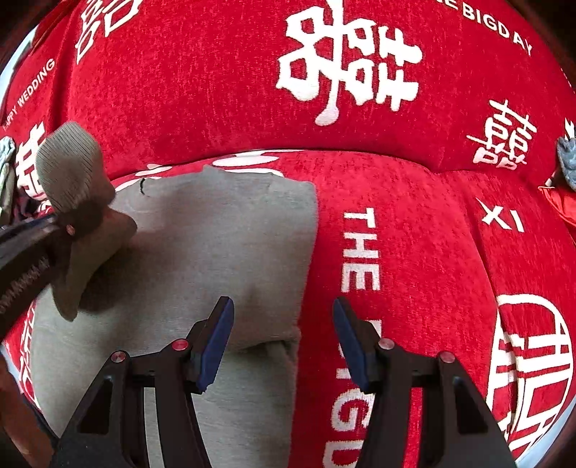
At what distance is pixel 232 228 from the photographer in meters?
0.216

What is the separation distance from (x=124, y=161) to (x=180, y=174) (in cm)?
15.0

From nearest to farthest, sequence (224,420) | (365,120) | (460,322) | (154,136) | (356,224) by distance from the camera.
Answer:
1. (224,420)
2. (460,322)
3. (356,224)
4. (365,120)
5. (154,136)

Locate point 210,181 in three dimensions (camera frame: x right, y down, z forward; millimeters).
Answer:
(-94, -84, 271)

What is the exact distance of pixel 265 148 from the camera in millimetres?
320

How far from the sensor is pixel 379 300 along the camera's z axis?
0.166 meters

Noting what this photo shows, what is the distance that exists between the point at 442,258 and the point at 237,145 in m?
0.313

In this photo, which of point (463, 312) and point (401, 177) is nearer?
point (463, 312)

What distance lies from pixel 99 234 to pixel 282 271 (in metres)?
0.150

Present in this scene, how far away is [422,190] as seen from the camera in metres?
0.254

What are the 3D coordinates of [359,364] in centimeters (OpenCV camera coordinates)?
(3.0, 4.6, 7.4)

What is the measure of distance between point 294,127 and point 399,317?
26.0cm

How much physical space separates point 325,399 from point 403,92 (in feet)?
1.123

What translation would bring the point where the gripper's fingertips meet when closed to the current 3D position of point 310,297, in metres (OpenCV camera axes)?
(0.021, 0.005, 0.045)

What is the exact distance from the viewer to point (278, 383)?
0.125 meters

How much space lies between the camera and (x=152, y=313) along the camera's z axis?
0.164m

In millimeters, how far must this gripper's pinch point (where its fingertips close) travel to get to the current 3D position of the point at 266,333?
28

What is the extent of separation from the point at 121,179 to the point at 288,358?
46.3 cm

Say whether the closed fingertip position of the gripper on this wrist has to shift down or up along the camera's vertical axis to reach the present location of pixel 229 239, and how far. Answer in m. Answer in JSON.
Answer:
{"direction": "up", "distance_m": 0.042}

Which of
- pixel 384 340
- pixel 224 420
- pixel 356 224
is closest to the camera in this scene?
pixel 384 340

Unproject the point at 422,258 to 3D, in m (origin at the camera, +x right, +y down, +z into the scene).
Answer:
(0.137, 0.012, 0.187)

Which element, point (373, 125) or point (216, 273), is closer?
point (216, 273)

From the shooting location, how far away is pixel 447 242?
0.201 meters

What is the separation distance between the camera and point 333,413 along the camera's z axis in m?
0.118

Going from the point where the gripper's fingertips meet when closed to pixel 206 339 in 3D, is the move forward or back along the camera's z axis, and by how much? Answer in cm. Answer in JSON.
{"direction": "back", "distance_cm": 4.8}

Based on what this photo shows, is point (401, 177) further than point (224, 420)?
Yes

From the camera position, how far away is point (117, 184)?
13.86 inches
